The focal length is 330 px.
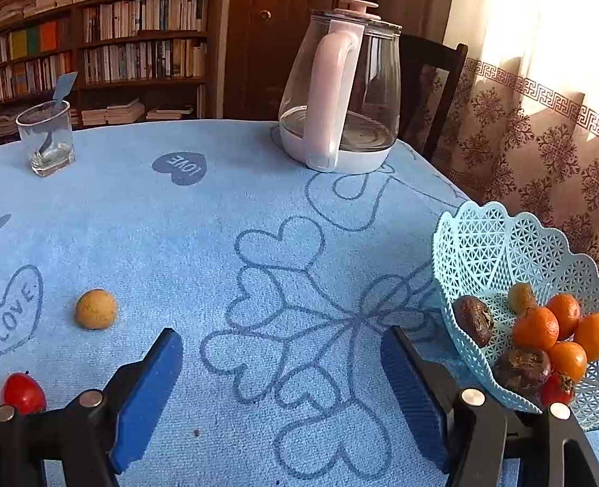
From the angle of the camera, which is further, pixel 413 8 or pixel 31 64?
pixel 31 64

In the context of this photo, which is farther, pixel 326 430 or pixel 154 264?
pixel 154 264

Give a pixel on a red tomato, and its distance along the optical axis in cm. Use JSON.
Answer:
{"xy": [24, 393], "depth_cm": 11.2}

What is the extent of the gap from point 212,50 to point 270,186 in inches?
62.40

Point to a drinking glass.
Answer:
(46,138)

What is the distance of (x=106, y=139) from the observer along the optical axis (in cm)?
38.1

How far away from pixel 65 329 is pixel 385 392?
205 mm

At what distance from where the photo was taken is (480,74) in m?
0.85

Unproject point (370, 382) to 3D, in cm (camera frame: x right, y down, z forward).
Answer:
(4.3, 8.2, 18.0)

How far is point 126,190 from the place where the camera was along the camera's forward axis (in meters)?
0.29

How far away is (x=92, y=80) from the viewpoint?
4.794ft

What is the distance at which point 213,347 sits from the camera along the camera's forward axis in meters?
0.18

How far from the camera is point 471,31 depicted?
0.89 m

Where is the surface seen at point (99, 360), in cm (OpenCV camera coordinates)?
(-11.8, 7.0, 16.0)

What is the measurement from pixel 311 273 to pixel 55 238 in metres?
0.22

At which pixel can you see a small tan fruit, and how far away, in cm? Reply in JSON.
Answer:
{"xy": [96, 309], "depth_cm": 16.8}

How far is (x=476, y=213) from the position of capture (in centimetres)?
25.7

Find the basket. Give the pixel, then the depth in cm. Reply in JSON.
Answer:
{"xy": [488, 245], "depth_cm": 26.5}

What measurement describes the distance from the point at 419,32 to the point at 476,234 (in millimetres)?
1454

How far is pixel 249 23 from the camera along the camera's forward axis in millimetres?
1543

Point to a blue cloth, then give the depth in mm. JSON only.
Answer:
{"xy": [189, 234], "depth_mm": 256}

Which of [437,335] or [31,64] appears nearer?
[437,335]

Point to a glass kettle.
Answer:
(344, 95)
